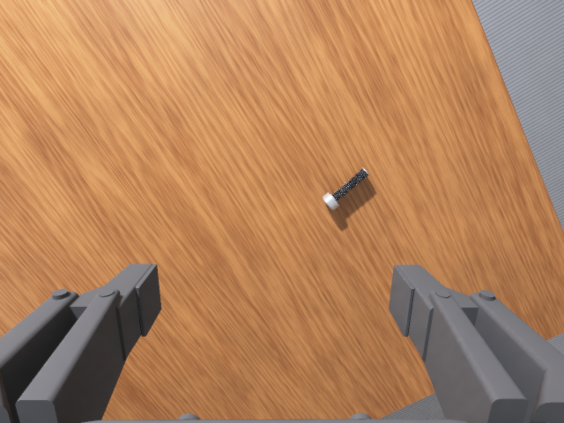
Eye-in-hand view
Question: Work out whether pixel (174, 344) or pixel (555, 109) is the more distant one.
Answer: pixel (555, 109)

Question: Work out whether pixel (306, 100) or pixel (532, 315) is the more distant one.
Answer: pixel (532, 315)

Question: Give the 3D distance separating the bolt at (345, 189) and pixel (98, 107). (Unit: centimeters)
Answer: approximately 22.0 cm

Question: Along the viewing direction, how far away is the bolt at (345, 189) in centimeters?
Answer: approximately 29.7 cm

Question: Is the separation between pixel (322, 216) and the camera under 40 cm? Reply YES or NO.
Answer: YES

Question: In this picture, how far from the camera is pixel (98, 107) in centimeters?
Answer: approximately 28.7 cm

